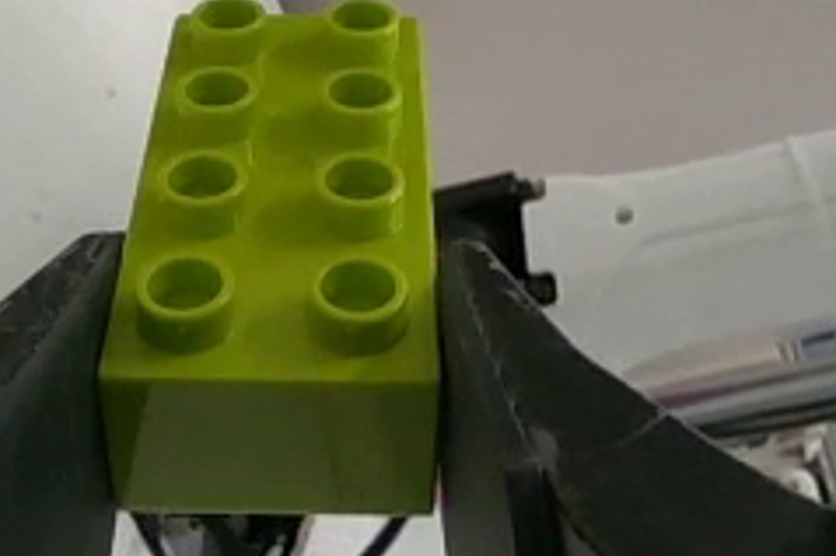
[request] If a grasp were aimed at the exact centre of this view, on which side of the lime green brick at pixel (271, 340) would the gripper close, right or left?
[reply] Right
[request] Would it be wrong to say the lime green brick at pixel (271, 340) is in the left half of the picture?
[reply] No
